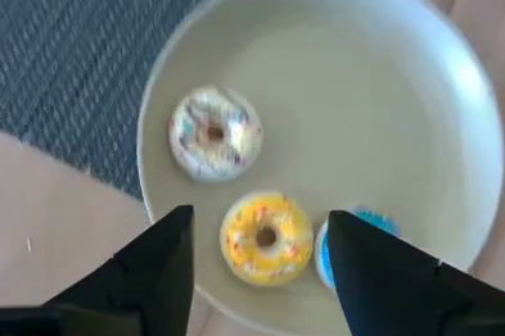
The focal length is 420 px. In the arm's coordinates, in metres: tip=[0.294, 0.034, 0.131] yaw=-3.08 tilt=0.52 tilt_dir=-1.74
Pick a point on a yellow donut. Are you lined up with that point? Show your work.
Yellow donut: at (267, 235)
Spot straight below the gripper: (221, 224)
Gap right in the picture: about 0.025 m
Gap up in the picture: about -0.006 m
Picture right, in the arm's axes = (cos(yaw), sin(yaw)) = (cos(-3.08), sin(-3.08)) = (-0.998, -0.062)
Picture up, in the arm's axes = (-sin(yaw), cos(yaw)) = (0.062, -0.998)
Move = gap right * picture right + gap up * picture up = 0.025 * (-0.998, -0.062) + (-0.006) * (0.062, -0.998) = (-0.025, 0.004) m
Target = tip + move = (0.294, 0.034) + (-0.025, 0.004) = (0.269, 0.038) m
Distance to move = sqrt((-0.025)^2 + 0.004^2) = 0.025 m
Lined up (within 0.02 m)? 0.025 >= 0.02, so no
